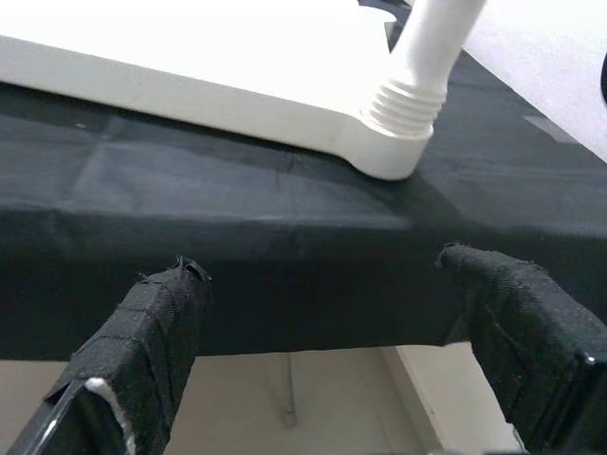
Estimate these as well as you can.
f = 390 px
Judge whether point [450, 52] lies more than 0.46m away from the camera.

nope

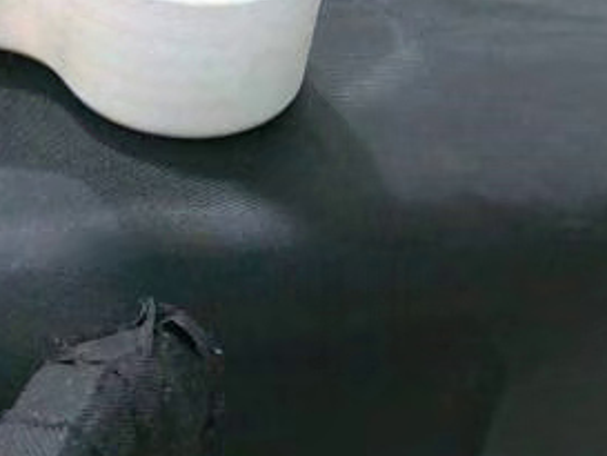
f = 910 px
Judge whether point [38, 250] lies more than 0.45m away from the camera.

nope

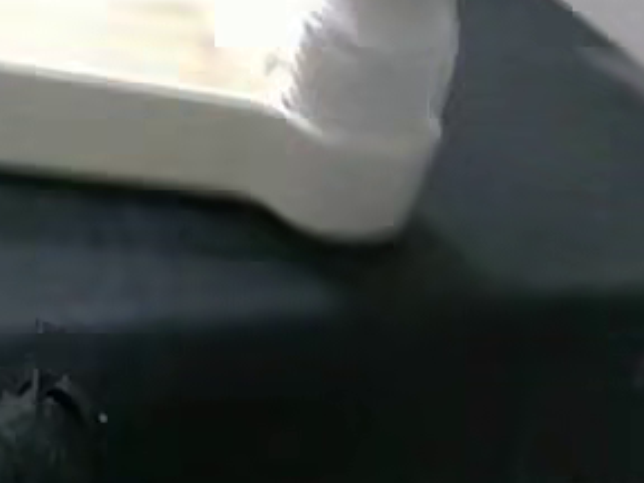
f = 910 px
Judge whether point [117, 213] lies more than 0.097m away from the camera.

yep

